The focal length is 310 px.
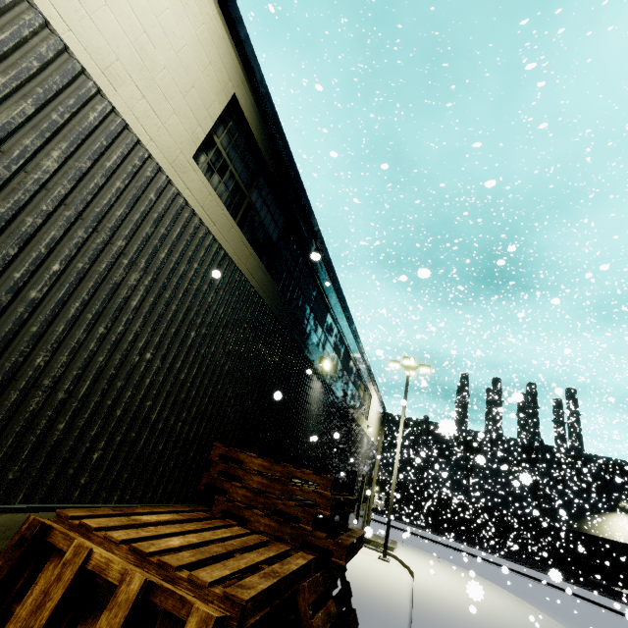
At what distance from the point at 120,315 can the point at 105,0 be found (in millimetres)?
2946

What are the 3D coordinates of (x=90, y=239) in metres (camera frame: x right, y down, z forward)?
(-2.11, -0.70, 2.97)

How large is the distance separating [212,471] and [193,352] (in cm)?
188

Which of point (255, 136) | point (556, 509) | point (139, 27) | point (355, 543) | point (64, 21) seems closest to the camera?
point (64, 21)

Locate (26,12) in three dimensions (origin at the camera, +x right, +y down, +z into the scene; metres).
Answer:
(-2.19, -2.30, 2.39)

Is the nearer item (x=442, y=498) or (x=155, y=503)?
(x=155, y=503)

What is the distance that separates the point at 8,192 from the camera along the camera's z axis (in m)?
2.39

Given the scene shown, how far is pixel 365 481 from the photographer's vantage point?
18.5 m

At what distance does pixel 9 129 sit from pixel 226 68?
3153 millimetres

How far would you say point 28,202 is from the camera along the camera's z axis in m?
2.51

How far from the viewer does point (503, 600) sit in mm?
13266

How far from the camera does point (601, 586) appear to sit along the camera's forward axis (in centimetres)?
3028

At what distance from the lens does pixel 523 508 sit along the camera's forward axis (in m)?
46.9

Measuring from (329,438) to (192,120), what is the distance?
9793 millimetres

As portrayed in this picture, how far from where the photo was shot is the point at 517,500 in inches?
1873

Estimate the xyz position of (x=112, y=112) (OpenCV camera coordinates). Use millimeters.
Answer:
(-1960, -1960, 3053)

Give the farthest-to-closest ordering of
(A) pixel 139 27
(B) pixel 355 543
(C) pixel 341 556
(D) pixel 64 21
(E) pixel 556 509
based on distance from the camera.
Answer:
(E) pixel 556 509
(B) pixel 355 543
(C) pixel 341 556
(A) pixel 139 27
(D) pixel 64 21

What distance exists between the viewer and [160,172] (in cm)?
362

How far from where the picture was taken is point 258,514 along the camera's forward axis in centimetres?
423

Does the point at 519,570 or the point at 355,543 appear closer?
the point at 355,543

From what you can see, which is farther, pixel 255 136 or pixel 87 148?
pixel 255 136

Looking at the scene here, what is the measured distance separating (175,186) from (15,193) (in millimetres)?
1651

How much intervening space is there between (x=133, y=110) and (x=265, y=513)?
5.03 meters
